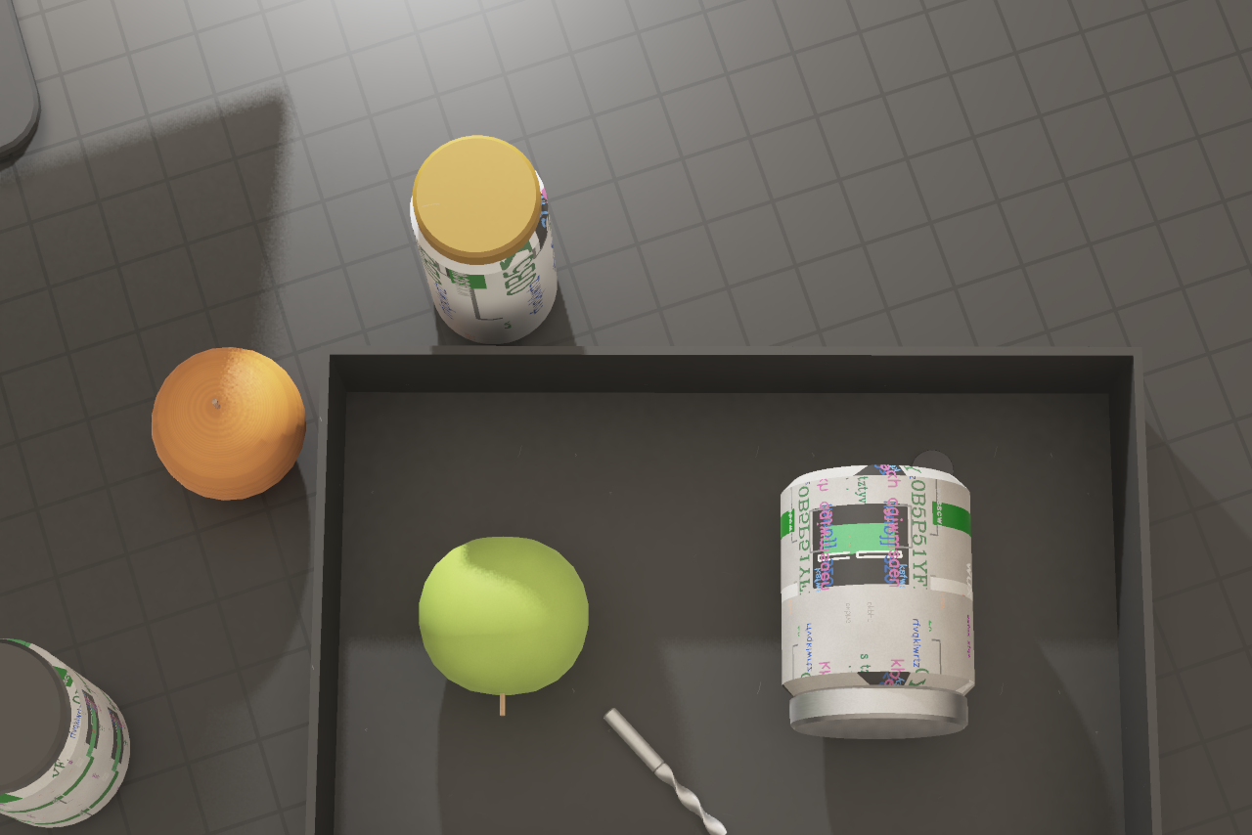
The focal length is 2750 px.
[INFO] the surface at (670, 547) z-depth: 1.33 m
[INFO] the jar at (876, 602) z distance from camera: 1.23 m
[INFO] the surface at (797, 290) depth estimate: 1.36 m
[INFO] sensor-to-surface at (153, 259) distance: 1.37 m
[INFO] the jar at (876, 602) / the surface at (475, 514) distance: 0.21 m
